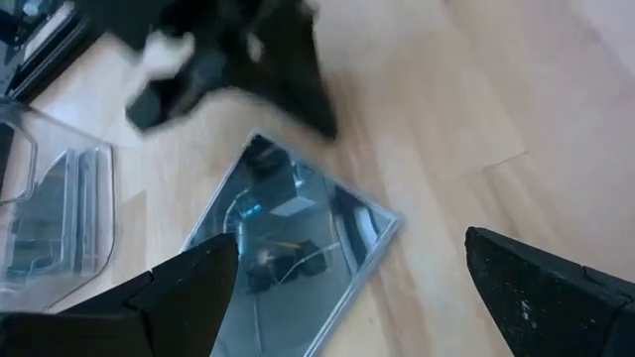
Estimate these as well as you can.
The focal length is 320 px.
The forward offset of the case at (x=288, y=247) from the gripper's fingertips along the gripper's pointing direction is 7.6 cm.
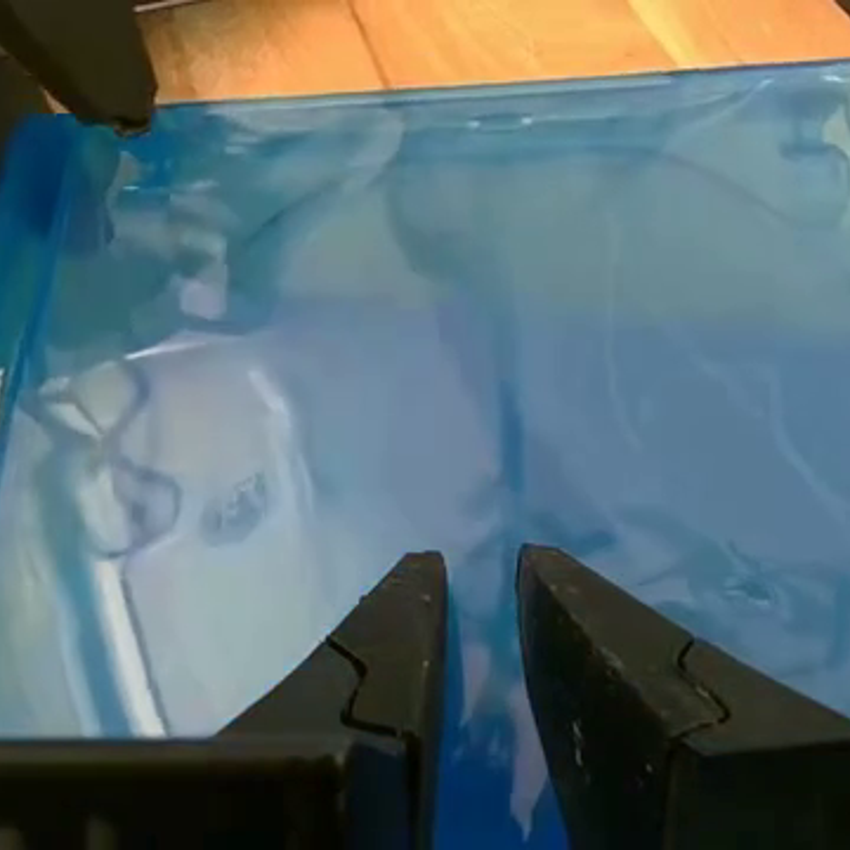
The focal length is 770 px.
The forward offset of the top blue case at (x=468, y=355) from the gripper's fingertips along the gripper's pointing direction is 4.8 cm.
